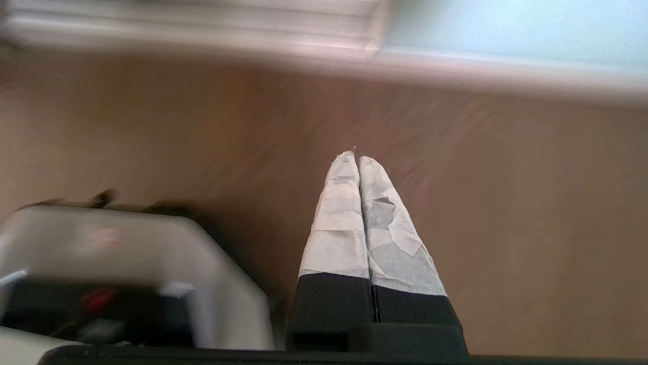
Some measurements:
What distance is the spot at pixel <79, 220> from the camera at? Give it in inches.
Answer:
18.6 inches
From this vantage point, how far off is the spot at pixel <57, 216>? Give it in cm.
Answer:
47.1 centimeters
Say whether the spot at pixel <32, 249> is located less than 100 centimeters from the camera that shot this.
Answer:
yep
